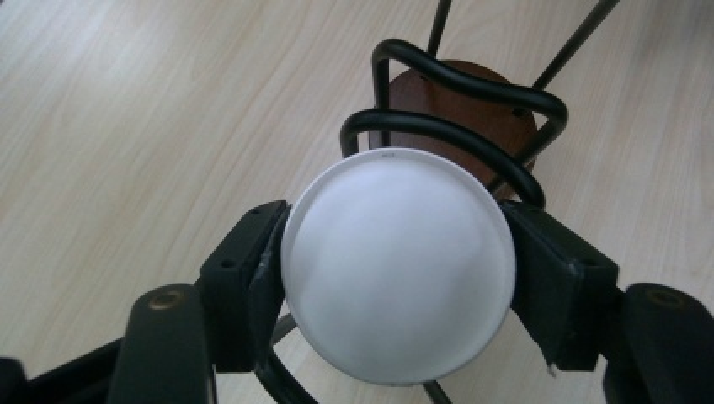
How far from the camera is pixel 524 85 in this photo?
250mm

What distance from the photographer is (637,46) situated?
253 mm

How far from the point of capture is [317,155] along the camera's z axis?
0.244 metres

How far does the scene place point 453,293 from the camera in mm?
78

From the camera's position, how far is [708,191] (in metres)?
0.226

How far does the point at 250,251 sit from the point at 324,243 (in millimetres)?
16

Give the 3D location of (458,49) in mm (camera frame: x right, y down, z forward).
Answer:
(72, -109, 259)

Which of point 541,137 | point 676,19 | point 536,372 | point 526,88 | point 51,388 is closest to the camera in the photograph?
point 51,388

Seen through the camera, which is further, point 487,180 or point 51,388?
point 487,180

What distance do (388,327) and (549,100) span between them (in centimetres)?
8.3

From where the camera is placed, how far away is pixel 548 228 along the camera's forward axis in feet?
0.263

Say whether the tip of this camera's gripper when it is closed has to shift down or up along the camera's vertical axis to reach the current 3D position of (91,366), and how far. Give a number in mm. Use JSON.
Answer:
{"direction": "down", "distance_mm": 20}

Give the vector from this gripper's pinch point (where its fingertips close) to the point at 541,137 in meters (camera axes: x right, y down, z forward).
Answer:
(0.056, -0.031, 0.017)

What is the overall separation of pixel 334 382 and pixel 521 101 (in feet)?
0.588

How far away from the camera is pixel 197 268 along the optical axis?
22.9 centimetres

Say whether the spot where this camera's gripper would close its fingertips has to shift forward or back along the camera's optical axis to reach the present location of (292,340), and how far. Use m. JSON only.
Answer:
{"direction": "forward", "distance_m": 0.103}

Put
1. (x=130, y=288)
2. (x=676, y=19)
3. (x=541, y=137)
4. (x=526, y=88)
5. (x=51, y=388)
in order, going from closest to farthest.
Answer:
(x=51, y=388), (x=526, y=88), (x=541, y=137), (x=130, y=288), (x=676, y=19)

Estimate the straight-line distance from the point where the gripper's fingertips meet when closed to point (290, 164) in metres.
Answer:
0.144

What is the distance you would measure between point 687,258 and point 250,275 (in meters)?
0.263

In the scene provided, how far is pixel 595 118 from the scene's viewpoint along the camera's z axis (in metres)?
0.241

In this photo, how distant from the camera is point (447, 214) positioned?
0.267 ft

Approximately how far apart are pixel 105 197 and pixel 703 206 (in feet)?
1.257

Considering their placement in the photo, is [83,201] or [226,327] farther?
[83,201]

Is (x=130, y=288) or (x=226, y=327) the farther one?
(x=130, y=288)

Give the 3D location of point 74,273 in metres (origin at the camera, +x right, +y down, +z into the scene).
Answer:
(-0.181, 0.046, 0.232)

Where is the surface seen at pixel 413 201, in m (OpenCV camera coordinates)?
(0.013, 0.000, 0.082)

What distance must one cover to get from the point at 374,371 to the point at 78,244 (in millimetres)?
246
